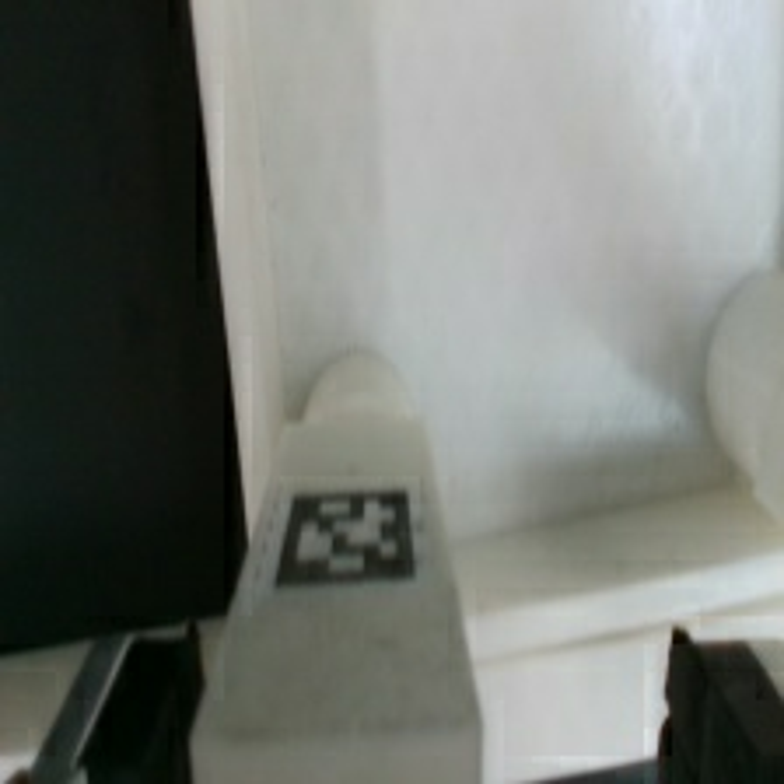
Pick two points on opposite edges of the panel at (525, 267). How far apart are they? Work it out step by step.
True size ~ 13.1 cm
Opposite edges: (278, 267), (754, 267)
Apparent size = 754 - 278 = 476 px
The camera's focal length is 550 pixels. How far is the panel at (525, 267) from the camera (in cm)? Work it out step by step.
Distance from the camera = focal length * true size / apparent size = 550 * 13.1 / 476 = 15.1 cm
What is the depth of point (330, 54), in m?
0.14
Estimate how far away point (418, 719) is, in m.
0.06
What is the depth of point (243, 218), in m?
0.13
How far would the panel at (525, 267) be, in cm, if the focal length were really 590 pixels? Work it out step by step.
Distance from the camera = focal length * true size / apparent size = 590 * 13.1 / 476 = 16.2 cm
